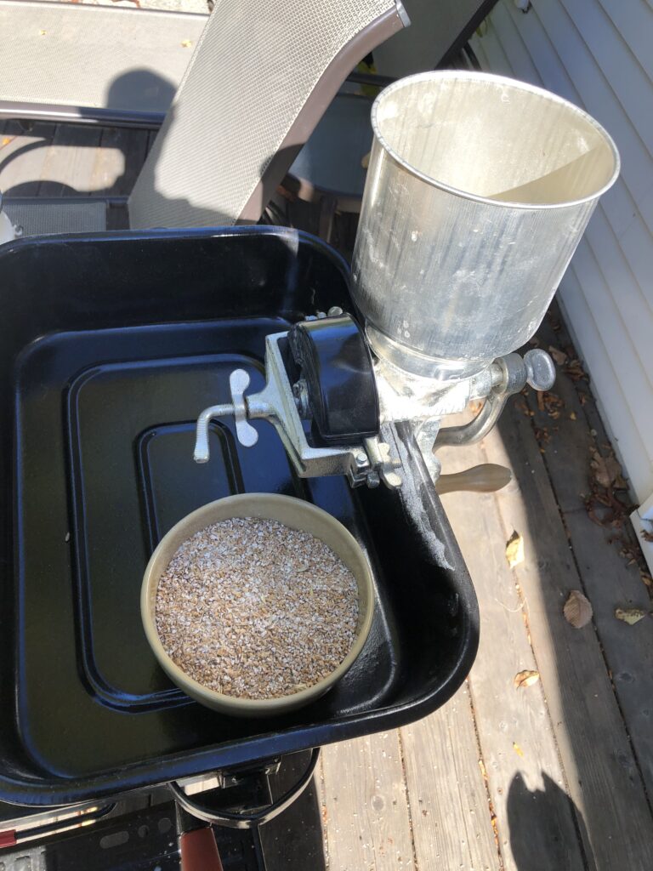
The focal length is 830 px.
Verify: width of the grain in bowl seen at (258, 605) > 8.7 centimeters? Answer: Yes
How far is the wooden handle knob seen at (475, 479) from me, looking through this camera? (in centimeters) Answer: About 71.8 centimeters
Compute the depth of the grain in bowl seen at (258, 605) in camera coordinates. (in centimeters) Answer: About 57.3 centimeters
